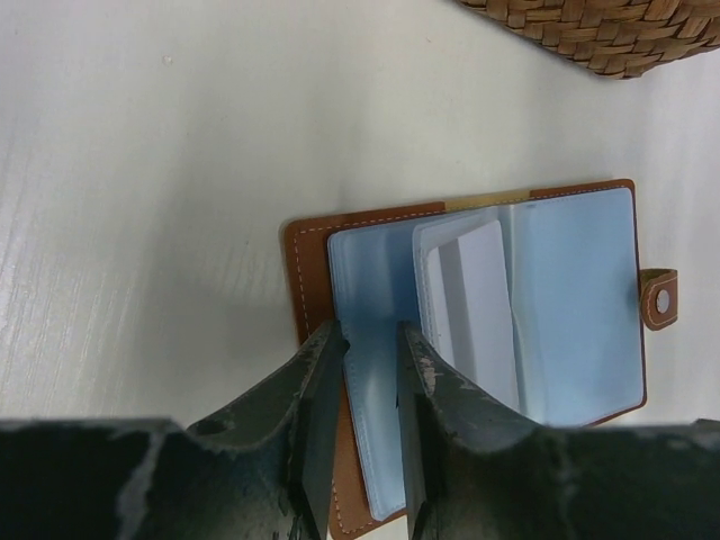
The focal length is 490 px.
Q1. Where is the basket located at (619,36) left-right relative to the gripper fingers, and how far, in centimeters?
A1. right: 9.2

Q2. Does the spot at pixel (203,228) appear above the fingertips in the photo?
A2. yes

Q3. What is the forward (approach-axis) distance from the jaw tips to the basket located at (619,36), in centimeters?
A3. 9.6

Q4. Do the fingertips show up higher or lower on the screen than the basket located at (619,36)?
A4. lower

